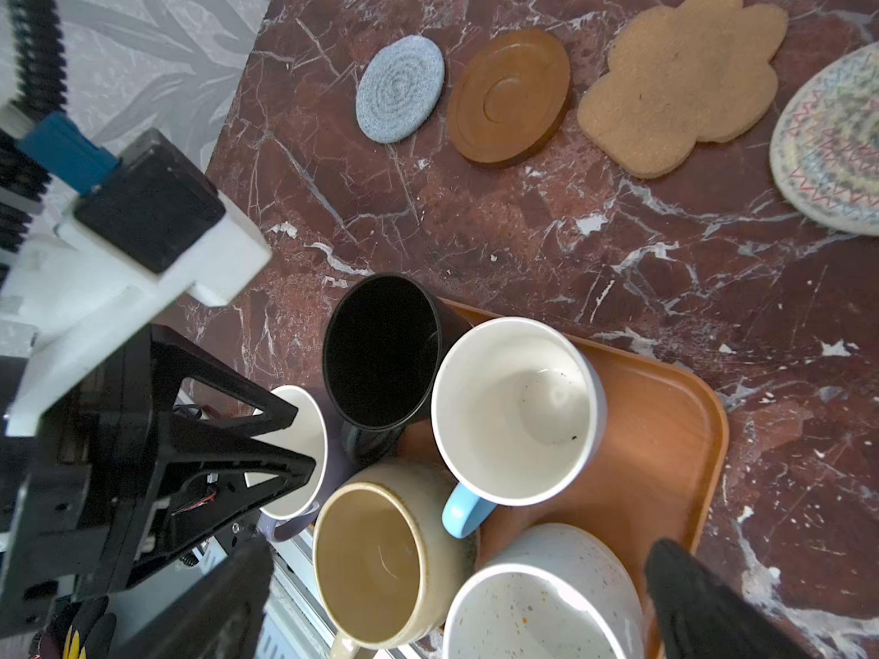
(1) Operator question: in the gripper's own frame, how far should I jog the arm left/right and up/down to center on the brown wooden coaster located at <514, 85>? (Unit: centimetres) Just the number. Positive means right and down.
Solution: [5.6, -12.2]
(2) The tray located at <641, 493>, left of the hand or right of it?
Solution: right
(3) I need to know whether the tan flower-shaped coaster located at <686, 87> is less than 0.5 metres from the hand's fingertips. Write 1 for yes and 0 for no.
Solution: 1
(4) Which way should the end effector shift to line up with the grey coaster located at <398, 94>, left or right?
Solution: left
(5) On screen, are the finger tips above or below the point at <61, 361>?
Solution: below
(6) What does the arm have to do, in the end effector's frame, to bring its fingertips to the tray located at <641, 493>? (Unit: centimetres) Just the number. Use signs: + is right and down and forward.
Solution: [12.2, 10.4, 11.1]
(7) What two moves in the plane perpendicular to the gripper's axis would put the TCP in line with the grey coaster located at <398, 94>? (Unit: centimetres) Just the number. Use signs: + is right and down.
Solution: [-5.0, -12.1]
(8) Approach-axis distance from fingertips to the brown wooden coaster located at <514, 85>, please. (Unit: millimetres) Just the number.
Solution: 315
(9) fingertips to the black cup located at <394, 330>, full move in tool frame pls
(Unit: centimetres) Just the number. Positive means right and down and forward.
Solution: [-4.0, 3.5, 19.5]
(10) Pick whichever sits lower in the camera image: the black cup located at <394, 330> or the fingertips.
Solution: the fingertips
